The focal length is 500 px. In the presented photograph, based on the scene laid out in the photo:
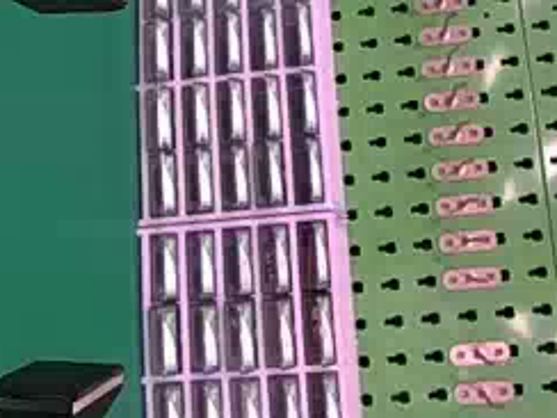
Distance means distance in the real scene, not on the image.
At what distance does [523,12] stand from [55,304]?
2.211 ft

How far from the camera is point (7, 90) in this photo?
41.8 cm

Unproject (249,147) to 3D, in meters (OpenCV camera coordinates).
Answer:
(-0.030, -0.069, 0.559)

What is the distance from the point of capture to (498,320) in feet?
2.026

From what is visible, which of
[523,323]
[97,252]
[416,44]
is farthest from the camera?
[416,44]

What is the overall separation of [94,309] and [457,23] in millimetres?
582

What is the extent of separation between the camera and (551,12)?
0.641 metres

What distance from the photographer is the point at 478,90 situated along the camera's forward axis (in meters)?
0.657

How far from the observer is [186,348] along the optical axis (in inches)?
21.85

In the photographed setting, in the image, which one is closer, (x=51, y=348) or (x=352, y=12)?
(x=51, y=348)

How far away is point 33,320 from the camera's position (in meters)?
0.424

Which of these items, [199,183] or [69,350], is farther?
[199,183]

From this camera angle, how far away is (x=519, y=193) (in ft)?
2.046

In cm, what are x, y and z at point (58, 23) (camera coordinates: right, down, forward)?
(-19.9, -17.1, 48.1)

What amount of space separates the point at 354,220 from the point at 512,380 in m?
0.295

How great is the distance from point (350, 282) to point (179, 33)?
1.241 ft

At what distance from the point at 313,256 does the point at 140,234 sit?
0.199 m

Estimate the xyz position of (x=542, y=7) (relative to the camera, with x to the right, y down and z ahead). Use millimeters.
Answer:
(377, -290, 644)

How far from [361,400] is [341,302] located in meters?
0.178

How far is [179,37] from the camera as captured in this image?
0.602m

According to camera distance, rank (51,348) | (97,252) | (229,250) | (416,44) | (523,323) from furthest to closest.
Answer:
1. (416,44)
2. (523,323)
3. (229,250)
4. (97,252)
5. (51,348)

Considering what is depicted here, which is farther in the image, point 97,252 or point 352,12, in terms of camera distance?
point 352,12

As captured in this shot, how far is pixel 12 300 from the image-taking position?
1.332 ft
